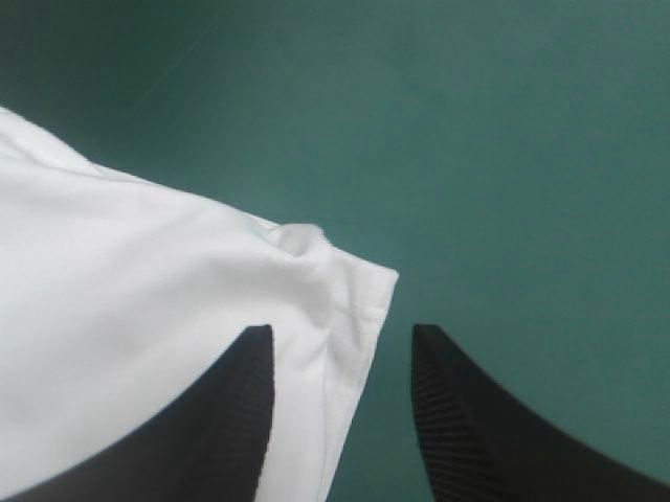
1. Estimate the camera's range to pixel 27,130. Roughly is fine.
approximately 21 cm
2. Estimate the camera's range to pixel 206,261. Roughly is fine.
approximately 20 cm
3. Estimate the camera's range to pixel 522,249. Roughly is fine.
approximately 23 cm
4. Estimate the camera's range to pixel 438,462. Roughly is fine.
approximately 10 cm
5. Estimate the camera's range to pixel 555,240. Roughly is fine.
approximately 23 cm
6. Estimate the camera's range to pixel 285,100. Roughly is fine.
approximately 23 cm
